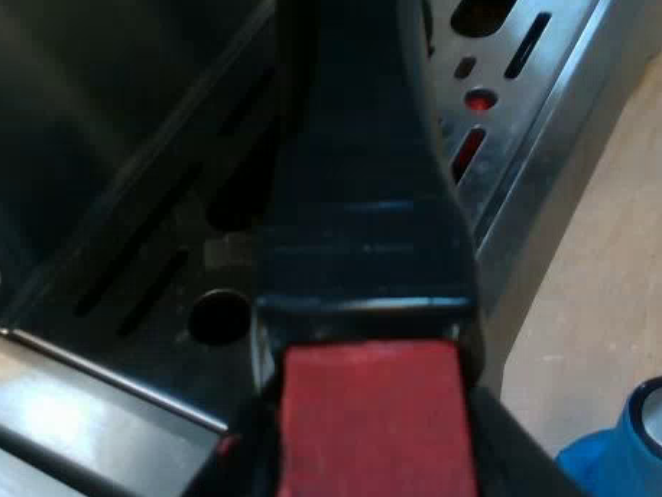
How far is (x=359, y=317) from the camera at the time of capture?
0.320 feet

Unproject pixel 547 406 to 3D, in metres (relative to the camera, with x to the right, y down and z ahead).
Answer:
(0.071, 0.052, 0.287)

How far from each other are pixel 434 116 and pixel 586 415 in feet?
0.625

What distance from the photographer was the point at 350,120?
119mm

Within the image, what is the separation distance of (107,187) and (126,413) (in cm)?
7.8

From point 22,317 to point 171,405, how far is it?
5.6 centimetres

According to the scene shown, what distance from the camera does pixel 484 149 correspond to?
11.09 inches

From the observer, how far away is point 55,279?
0.263 meters

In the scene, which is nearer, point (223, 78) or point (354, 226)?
point (354, 226)

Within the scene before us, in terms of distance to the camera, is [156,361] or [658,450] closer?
[658,450]

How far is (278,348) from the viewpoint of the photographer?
0.321 feet

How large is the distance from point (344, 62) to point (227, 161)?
16.6cm

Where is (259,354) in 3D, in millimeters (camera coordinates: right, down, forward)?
(-8, 12, 101)

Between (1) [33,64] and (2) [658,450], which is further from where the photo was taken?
(1) [33,64]

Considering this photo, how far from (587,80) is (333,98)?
201mm

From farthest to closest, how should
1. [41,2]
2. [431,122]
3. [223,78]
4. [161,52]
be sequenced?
[223,78] → [161,52] → [41,2] → [431,122]

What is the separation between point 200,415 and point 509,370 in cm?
11.5

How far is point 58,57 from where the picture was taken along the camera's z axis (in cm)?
24.3

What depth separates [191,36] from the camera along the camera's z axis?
0.973 feet

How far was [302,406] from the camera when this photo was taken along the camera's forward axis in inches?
3.67

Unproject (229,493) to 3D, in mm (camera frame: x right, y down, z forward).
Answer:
(-10, 25, 90)

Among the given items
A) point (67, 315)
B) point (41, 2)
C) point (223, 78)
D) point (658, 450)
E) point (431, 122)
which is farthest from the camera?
point (223, 78)

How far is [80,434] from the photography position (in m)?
0.238
